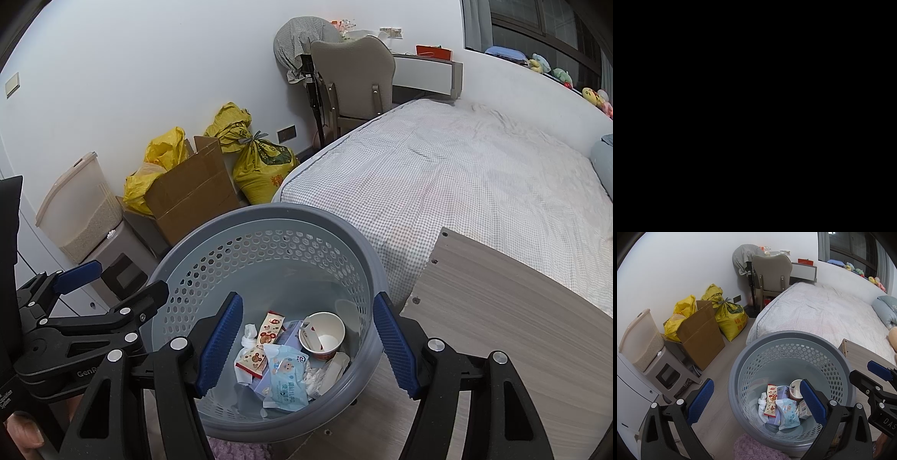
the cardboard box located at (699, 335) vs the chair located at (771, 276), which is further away My answer is the chair.
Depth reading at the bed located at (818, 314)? Approximately 0.553 m.
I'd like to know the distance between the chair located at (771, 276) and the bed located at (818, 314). Estimated: 0.804 m.
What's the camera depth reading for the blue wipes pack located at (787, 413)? It's about 0.285 m away.
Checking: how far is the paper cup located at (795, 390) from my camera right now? 0.337 m from the camera.
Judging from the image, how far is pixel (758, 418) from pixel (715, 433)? It's about 0.610 m.
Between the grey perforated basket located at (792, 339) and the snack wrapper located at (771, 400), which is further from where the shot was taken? The snack wrapper.
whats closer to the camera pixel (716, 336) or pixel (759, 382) Going with pixel (759, 382).
